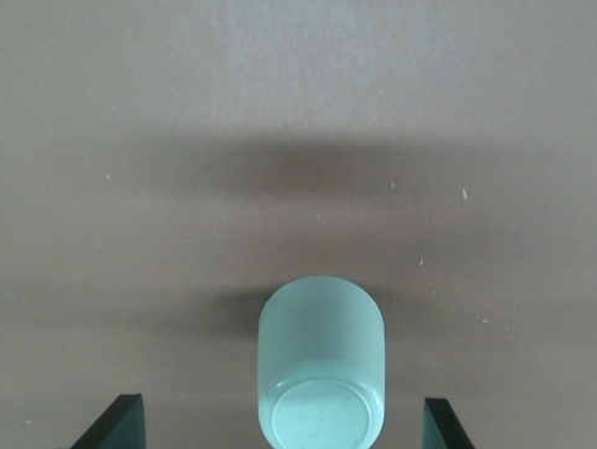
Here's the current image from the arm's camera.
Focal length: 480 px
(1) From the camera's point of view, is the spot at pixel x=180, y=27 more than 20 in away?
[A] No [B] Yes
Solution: A
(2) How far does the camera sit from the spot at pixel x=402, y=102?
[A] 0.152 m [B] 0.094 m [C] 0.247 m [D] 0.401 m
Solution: C
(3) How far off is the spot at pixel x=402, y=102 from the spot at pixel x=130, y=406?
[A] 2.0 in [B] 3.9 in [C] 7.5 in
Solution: C
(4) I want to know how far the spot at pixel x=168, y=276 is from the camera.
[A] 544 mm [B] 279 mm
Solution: B
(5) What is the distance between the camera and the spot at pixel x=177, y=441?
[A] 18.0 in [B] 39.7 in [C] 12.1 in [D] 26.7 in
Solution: C
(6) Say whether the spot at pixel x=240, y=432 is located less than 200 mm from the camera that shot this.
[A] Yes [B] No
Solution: B
